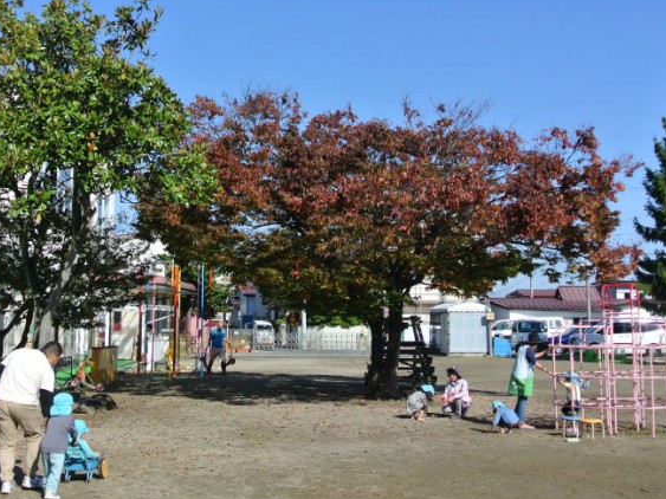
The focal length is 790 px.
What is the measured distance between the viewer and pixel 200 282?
26.3 metres

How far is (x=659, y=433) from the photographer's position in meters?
13.2

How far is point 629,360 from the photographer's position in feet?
113

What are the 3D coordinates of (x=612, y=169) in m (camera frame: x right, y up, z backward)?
(5.66, 1.62, -16.34)

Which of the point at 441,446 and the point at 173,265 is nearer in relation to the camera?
the point at 441,446

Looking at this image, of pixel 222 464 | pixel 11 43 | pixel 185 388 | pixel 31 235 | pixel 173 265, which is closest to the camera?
pixel 222 464

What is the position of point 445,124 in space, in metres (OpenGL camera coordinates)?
(2.37, 2.64, -16.78)

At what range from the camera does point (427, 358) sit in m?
20.0

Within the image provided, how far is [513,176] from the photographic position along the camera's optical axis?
16.2 m

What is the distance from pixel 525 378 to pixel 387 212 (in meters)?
4.48

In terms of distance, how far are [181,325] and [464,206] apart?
36976mm

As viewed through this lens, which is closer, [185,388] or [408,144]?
[408,144]

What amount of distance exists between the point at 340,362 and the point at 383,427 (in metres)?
21.8

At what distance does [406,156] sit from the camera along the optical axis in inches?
656

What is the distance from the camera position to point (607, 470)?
9.84m

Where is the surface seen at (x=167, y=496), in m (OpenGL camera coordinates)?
(-1.72, -2.56, -8.07)

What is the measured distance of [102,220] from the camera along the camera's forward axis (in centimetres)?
1834

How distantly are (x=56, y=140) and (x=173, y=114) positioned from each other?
2.13m

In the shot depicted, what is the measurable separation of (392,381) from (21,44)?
11.0 m

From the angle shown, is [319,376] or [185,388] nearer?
[185,388]

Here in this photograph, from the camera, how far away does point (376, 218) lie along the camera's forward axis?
16.3 m

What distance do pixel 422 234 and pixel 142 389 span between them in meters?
8.65

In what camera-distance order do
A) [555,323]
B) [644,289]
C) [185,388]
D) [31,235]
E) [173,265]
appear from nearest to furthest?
[31,235]
[185,388]
[173,265]
[644,289]
[555,323]
